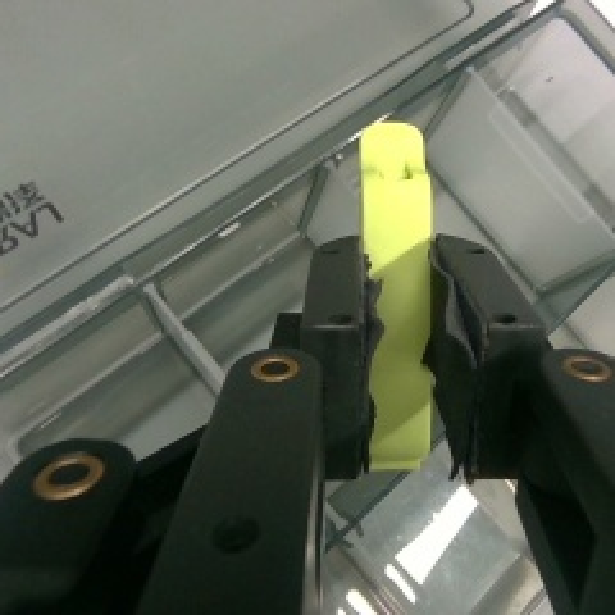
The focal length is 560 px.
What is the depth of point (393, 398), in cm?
9.4
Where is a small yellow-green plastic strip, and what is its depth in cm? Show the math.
Location: (398, 211)
Edge pixels: (394, 123), (404, 466)
Size in pixels = √((404 - 394)² + (466 - 123)²) = 343 px
True size ≈ 6.0 cm
Distance from the camera = focal length · true size / size in pixels = 560 · 6.0 / 343 = 9.8 cm
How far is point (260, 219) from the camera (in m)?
0.157
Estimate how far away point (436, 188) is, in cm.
17.7
